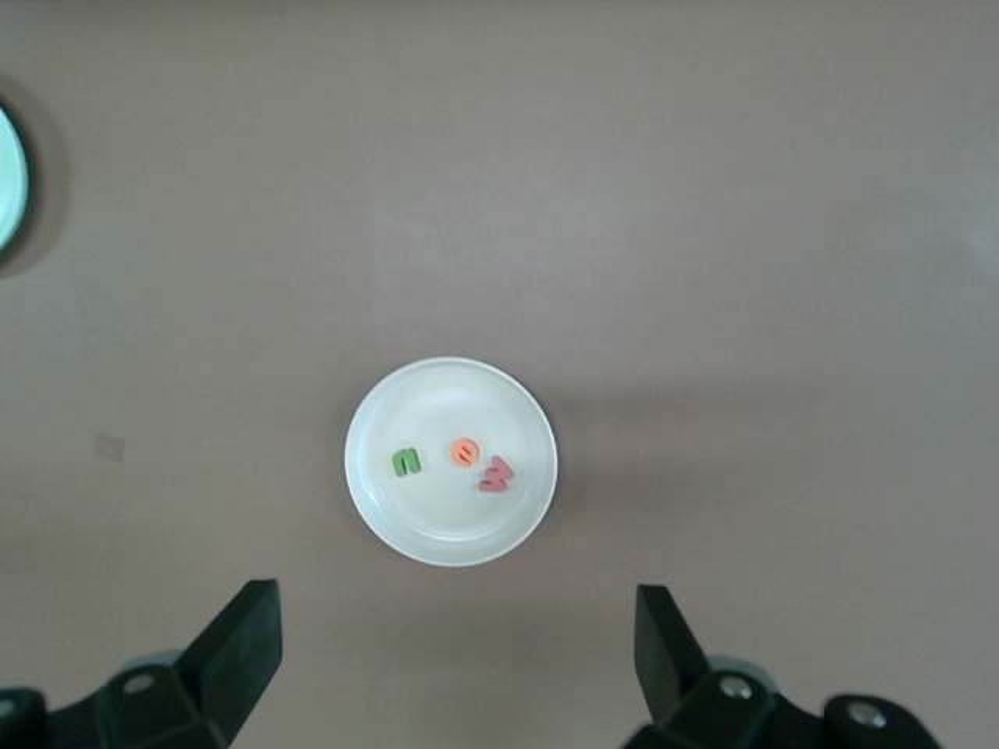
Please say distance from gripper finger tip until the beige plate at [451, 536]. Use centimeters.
roughly 43.3cm
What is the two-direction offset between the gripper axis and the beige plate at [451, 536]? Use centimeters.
3.5cm left, 14.2cm down
